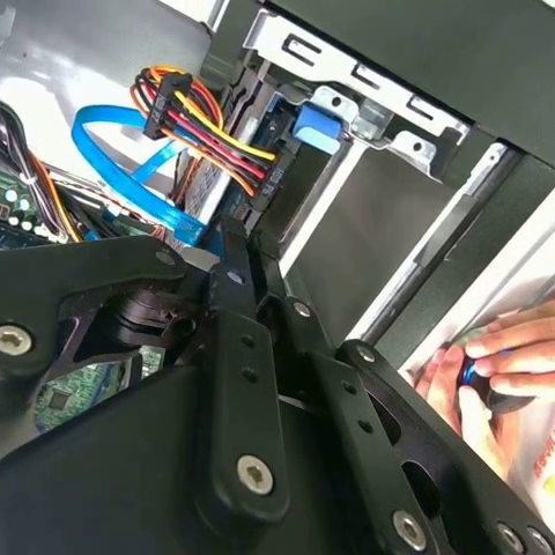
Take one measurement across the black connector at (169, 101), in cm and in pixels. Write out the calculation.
True span ≈ 2.4 cm
Edge pixels: (155, 139), (179, 75)
Apparent span = √((179 - 155)² + (139 - 75)²) = 68 px
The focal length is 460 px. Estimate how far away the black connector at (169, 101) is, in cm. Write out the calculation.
Distance from the camera = focal length · true span / apparent span = 460 · 2.4 / 68 = 16.2 cm
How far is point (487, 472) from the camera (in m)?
0.092
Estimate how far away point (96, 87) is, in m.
0.298
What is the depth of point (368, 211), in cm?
25.8
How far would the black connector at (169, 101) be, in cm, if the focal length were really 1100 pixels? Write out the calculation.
Distance from the camera = focal length · true span / apparent span = 1100 · 2.4 / 68 = 38.8 cm
